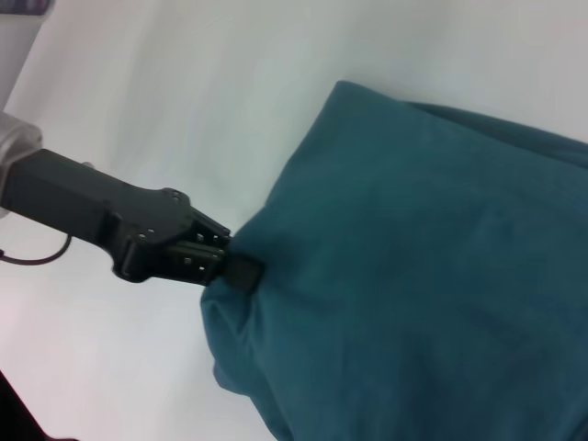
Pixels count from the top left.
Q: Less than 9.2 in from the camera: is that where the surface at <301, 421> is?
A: no
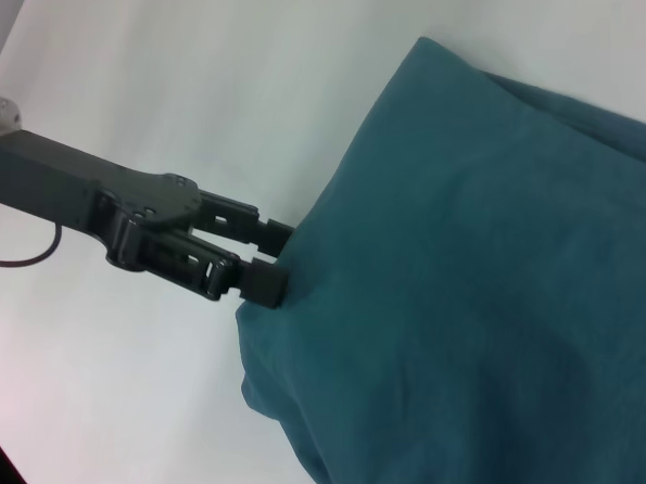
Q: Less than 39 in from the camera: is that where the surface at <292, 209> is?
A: yes
